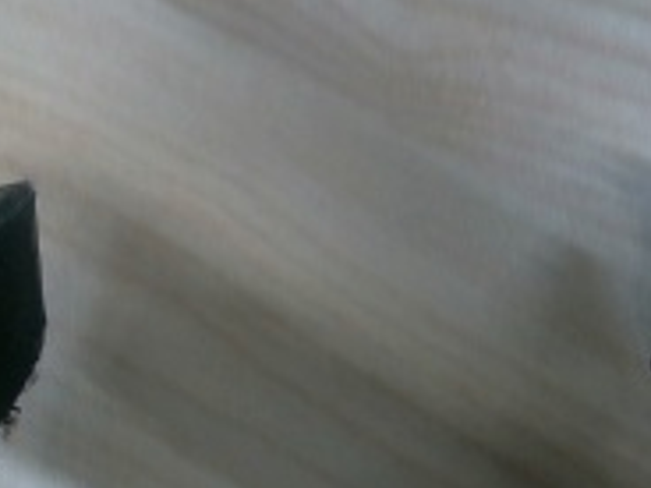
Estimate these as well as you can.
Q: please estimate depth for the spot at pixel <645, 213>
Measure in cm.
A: I'd say 11.5cm.
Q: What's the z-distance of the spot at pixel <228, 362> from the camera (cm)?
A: Approximately 11.0cm.
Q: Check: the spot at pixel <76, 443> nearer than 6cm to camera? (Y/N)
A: N.
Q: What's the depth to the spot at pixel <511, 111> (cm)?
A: Estimated at 11.6cm.
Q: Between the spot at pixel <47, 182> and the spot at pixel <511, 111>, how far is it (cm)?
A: Roughly 7.0cm.
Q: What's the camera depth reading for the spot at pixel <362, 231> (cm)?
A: Close to 11.3cm.
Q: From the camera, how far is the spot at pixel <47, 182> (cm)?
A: About 11.2cm.
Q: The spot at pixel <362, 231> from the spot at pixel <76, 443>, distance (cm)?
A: That's roughly 5.0cm.
